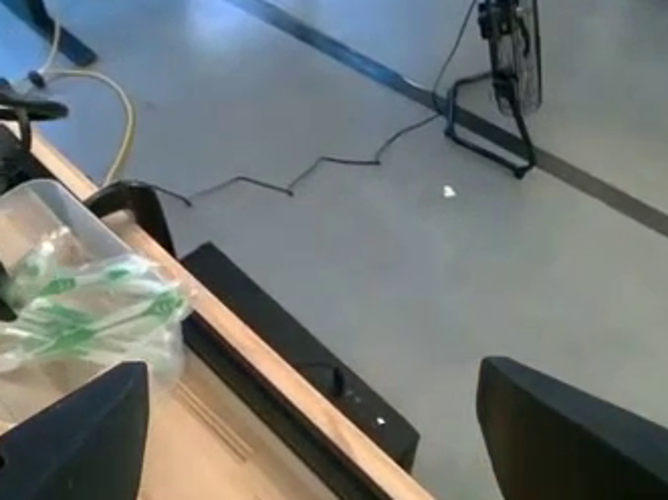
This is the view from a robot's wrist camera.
What's the camera's distance to point (299,19) (metres)? Number only. 2.45
Who's farther from the camera here, point (662,339) or point (412,142)? point (412,142)
What is the distance between the camera and point (646,7) (metres)? Number only. 2.45
Does point (572,87) lie farther from the camera than point (455,299)? (yes/no) yes
Depth to point (83,113), please. (in metres) Number only. 2.10
In three-dimensional space, how far apart are point (646,7) and point (662,339) (metres)? Number only. 1.47
